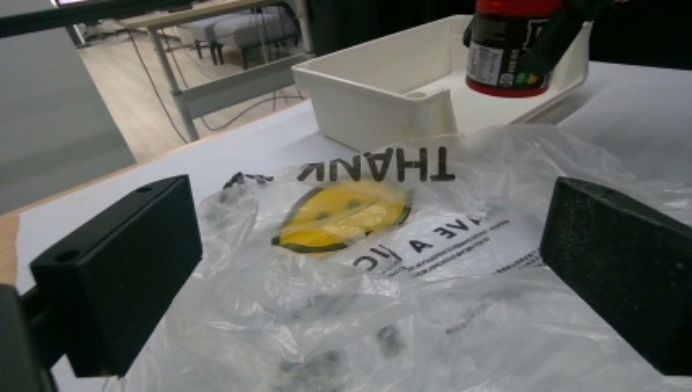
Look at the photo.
Tell which is farther away: the spot at 583,338 or the spot at 441,53.
the spot at 441,53
Tell which is farther away: the spot at 62,196 or the spot at 420,216.
the spot at 62,196
Tell which is farther away: the spot at 150,123 or the spot at 195,312.
the spot at 150,123
